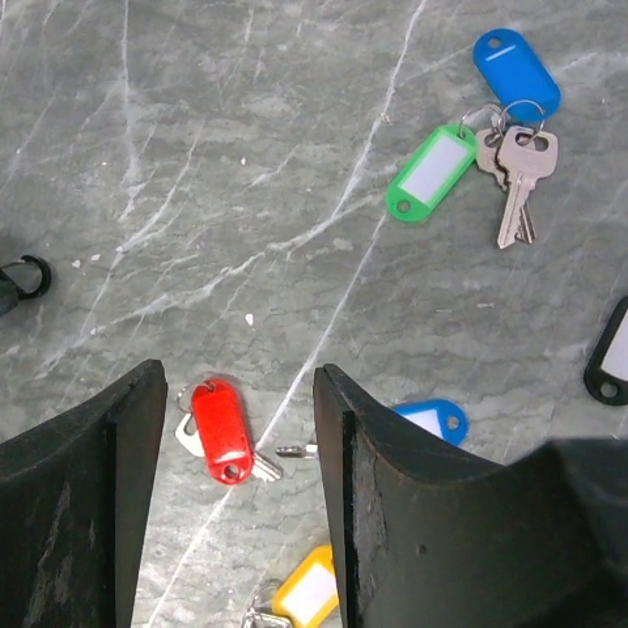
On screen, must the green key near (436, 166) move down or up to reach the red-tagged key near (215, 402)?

Down.

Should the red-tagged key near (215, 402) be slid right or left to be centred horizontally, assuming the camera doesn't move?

Right.

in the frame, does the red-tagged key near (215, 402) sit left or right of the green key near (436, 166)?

Left.

